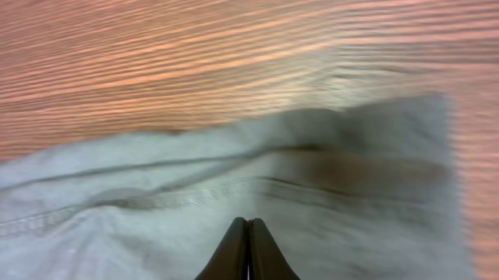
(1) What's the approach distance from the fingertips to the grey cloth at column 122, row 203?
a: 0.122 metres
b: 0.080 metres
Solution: b
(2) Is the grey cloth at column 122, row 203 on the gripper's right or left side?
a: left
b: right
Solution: a
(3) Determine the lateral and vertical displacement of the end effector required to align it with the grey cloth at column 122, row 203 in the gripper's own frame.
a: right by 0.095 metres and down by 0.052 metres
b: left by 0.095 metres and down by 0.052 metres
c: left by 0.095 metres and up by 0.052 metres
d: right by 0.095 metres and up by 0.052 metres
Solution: b
